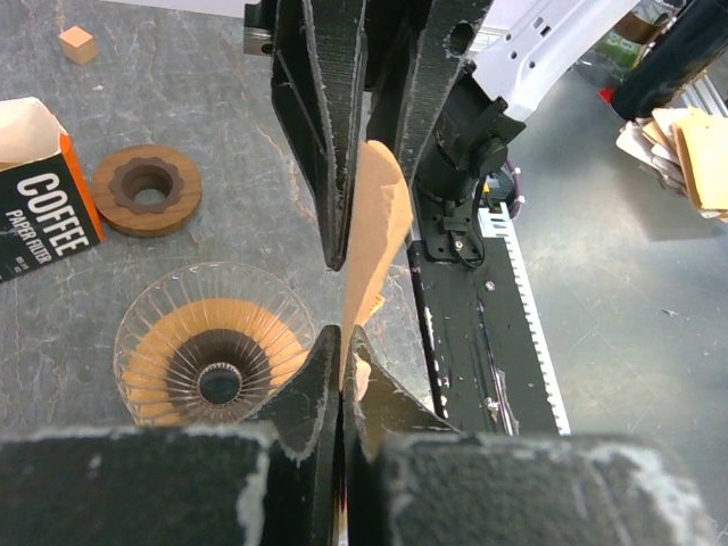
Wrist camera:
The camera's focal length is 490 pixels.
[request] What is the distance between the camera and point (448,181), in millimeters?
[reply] 528
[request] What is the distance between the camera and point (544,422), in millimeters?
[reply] 475
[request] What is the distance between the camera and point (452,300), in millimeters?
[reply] 515
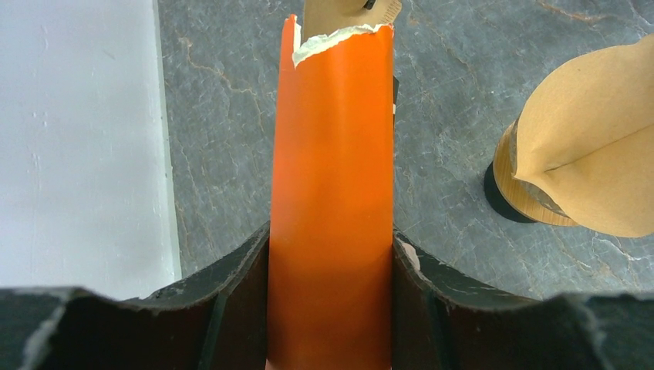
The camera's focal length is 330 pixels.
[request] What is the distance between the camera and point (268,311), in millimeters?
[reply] 109
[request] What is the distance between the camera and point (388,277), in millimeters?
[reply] 103
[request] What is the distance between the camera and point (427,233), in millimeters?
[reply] 424
